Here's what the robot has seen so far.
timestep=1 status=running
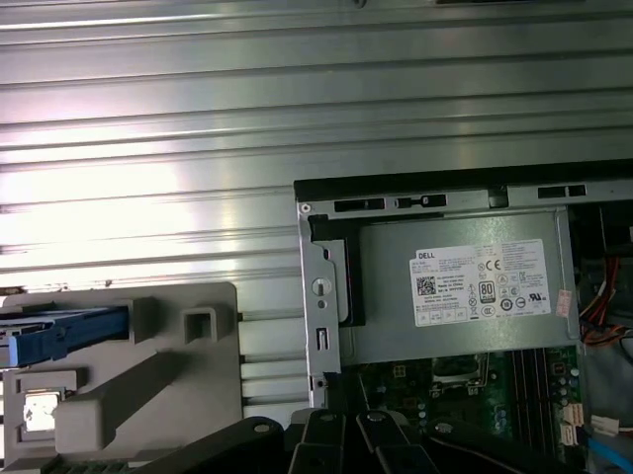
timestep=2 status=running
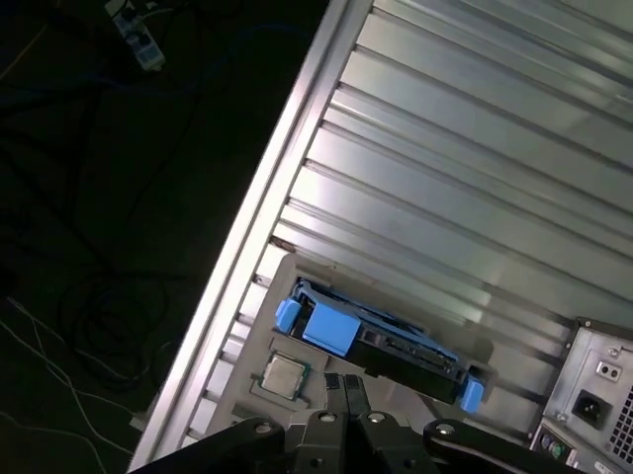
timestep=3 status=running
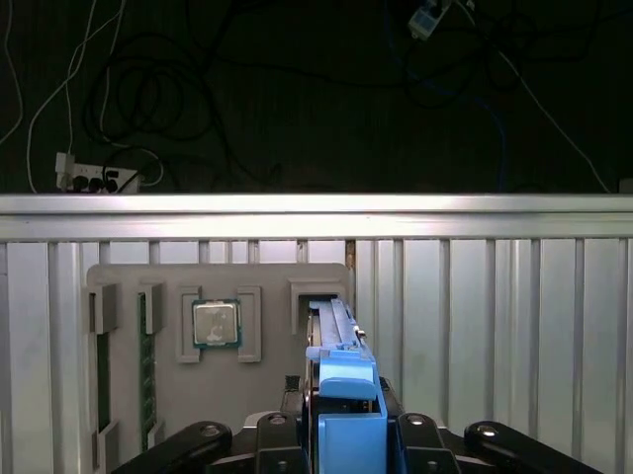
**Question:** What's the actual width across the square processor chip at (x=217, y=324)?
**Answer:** 3.6 cm.

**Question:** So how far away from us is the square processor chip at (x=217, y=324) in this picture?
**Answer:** 29.8 cm.

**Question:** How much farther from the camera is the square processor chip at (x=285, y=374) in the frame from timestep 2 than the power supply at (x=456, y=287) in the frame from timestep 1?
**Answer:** 13.2 cm.

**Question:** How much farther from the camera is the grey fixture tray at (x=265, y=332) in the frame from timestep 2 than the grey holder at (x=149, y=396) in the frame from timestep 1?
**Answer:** 4.7 cm.

